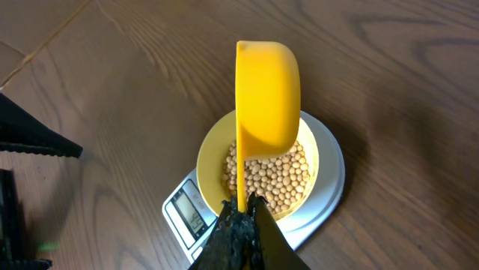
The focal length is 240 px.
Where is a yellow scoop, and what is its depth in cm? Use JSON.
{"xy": [268, 91], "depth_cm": 9.8}
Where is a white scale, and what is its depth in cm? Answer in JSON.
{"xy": [190, 217], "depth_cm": 30.1}
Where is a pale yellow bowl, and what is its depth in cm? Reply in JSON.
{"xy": [220, 137], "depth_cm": 26.6}
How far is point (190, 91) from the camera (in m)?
0.410
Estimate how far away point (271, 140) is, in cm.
10.1
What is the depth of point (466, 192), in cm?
22.3
